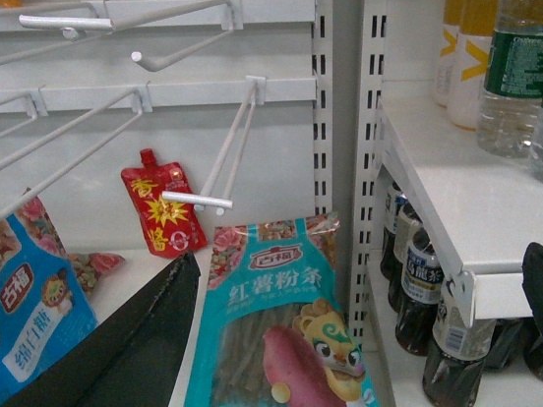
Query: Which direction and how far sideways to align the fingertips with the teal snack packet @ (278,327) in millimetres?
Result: 56 mm left
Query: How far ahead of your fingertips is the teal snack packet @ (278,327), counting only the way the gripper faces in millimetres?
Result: approximately 221 mm
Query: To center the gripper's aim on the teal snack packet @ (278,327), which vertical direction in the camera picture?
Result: down
